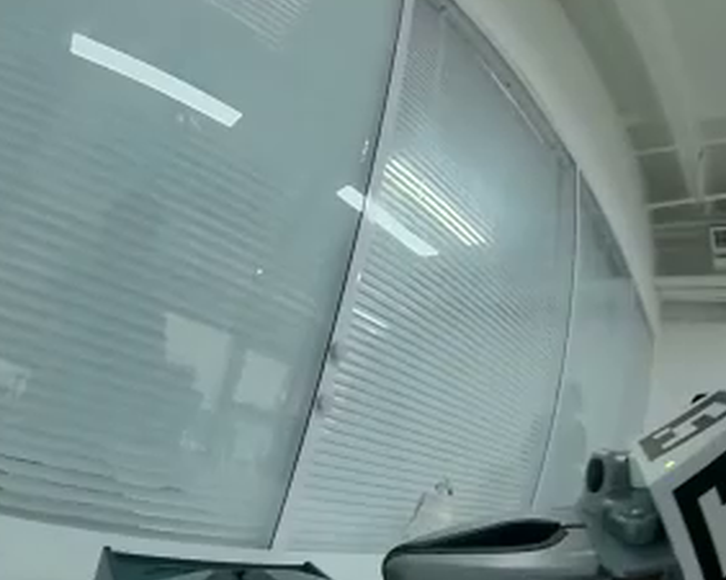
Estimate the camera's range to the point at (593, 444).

180.9 cm.

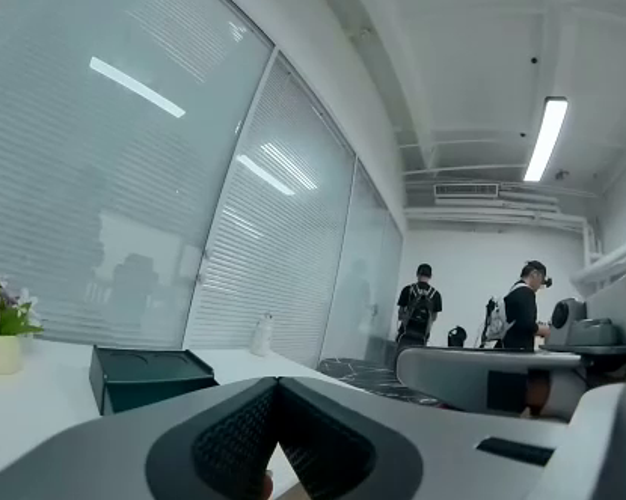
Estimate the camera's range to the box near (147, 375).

34.0 cm.

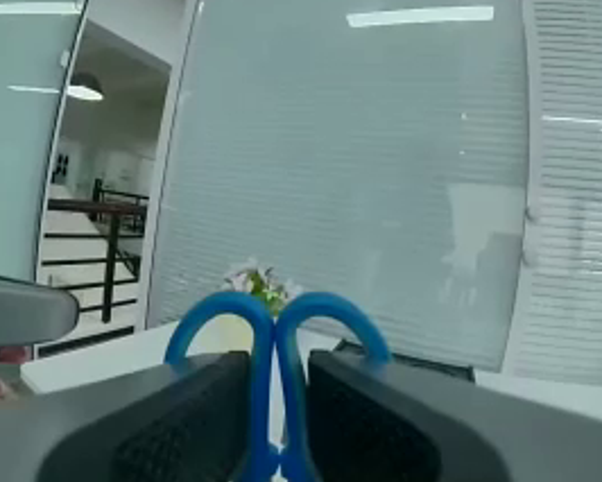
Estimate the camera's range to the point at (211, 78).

106.0 cm.

